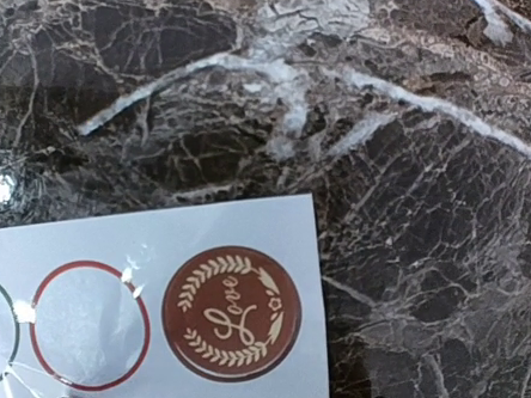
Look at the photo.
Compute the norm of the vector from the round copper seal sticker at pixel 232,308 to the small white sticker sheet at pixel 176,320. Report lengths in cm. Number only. 1.4
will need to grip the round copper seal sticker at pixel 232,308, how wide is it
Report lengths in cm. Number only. 3.3
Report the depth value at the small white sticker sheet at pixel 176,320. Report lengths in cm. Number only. 9.6
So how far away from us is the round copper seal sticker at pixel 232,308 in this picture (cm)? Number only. 9.6
